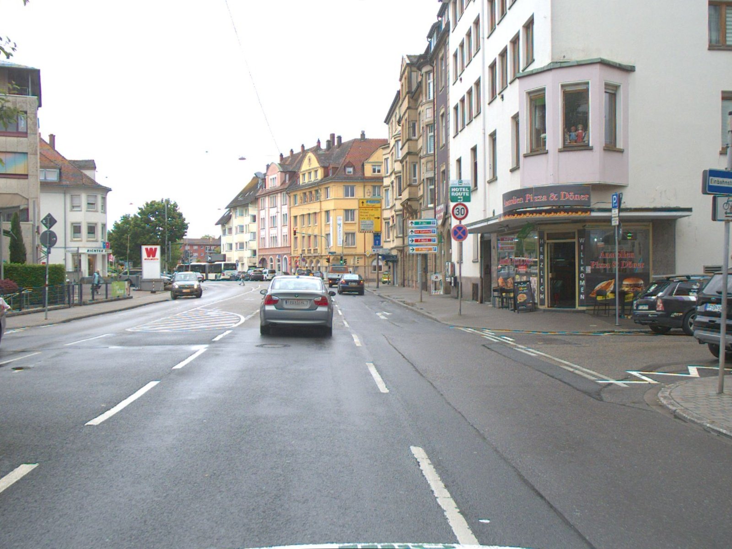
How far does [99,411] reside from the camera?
802 cm

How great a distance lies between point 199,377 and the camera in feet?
34.6

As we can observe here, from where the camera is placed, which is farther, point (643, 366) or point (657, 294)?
point (657, 294)

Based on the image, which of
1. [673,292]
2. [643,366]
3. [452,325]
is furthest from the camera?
[452,325]

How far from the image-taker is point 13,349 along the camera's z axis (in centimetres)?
1519

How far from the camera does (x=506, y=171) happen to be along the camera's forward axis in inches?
1162

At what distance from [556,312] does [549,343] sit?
310 inches

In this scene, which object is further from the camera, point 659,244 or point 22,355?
point 659,244

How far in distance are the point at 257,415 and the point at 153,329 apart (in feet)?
41.1

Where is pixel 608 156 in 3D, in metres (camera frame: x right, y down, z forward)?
(7.60, -3.54, 23.21)

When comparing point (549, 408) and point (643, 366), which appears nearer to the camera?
point (549, 408)

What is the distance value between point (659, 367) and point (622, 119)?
13.4m

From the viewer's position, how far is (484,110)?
32913mm

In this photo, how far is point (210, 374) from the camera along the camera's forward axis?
35.5 feet

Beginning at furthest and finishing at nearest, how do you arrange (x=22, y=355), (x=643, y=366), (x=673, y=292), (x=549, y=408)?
1. (x=673, y=292)
2. (x=22, y=355)
3. (x=643, y=366)
4. (x=549, y=408)

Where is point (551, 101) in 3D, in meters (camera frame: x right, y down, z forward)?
(5.91, -5.25, 23.59)

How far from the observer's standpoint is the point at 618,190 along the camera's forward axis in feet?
78.2

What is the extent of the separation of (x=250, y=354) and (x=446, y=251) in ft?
103

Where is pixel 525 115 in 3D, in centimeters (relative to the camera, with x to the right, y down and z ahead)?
(528, -501, 2450)

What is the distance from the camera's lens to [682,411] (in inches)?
339

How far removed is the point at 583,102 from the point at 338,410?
2210 centimetres

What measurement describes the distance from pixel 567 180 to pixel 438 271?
77.9 ft

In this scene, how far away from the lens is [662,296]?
19.5m
